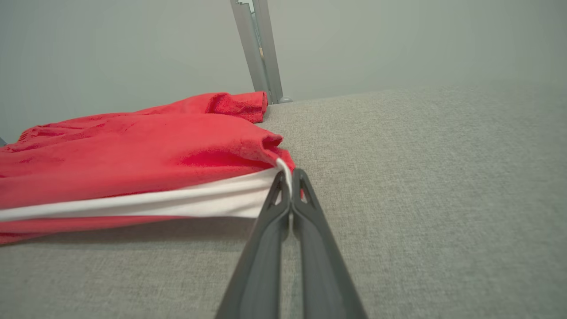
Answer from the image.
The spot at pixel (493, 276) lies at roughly 107 millimetres from the camera.
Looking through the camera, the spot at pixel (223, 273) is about 127 millimetres away.
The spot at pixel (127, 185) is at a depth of 138 millimetres.
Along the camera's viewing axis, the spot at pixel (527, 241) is 116 millimetres out.
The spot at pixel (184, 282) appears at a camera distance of 126 millimetres.
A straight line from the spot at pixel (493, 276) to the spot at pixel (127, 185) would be 214 millimetres long.
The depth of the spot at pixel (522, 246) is 114 millimetres.
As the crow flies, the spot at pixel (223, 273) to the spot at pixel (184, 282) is 24 millimetres.
